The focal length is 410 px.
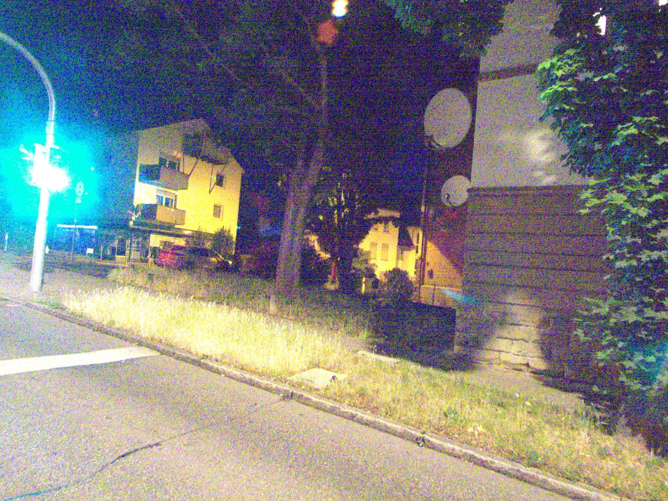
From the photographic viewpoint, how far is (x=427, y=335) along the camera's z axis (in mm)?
9310

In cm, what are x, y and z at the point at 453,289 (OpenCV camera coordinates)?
(579, 185, 2028)

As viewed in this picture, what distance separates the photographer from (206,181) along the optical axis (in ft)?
113

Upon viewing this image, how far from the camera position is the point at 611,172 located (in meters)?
4.14

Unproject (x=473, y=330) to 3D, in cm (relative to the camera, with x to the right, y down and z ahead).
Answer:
(240, 134, 721)

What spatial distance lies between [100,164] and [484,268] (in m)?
32.1

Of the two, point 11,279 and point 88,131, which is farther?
point 88,131

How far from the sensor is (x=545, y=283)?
679cm

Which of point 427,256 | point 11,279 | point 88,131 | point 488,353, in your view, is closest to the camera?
point 488,353

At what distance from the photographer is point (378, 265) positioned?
42050 millimetres

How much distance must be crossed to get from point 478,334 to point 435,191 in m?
16.2

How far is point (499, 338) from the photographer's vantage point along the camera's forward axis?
276 inches

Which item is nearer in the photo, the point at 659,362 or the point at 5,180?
the point at 659,362

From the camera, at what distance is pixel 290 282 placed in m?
12.0

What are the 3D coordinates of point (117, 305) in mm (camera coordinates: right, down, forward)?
(-3712, 905, 6892)

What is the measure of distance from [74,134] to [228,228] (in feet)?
49.0

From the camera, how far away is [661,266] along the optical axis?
376 centimetres

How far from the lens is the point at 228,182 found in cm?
3686

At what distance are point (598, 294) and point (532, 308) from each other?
3.08 feet

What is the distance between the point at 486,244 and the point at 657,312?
11.4 ft

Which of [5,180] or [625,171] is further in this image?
[5,180]

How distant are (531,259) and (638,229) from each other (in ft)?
9.50

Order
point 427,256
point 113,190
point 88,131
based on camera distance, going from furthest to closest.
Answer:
point 88,131, point 113,190, point 427,256
